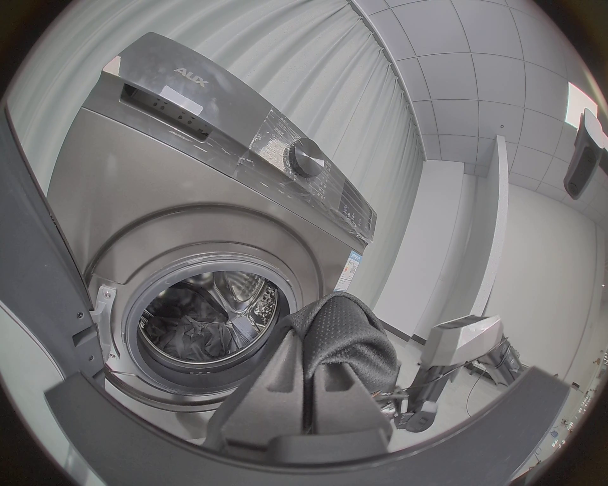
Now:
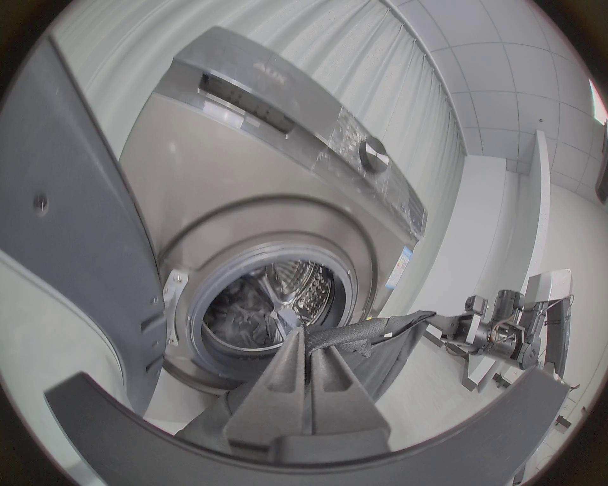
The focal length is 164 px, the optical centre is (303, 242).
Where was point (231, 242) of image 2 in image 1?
[154, 254]
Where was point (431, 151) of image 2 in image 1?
[389, 157]
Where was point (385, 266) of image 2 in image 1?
[330, 272]
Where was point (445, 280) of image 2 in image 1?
[406, 278]
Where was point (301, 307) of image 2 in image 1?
[257, 314]
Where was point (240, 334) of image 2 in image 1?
[191, 347]
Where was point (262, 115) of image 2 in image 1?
[184, 123]
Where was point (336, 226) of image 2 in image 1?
[268, 233]
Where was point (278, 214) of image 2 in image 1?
[201, 224]
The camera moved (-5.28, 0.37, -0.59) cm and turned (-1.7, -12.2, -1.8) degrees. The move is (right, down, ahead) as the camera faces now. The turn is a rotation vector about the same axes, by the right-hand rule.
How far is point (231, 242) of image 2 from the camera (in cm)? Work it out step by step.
Same point in image 1: (154, 254)
Lens distortion: too large to triangulate
Estimated depth ≈ 19.8 cm
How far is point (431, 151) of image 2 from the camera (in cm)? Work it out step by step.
Same point in image 1: (389, 157)
Lens distortion: too large to triangulate
Estimated depth ≈ 122.3 cm
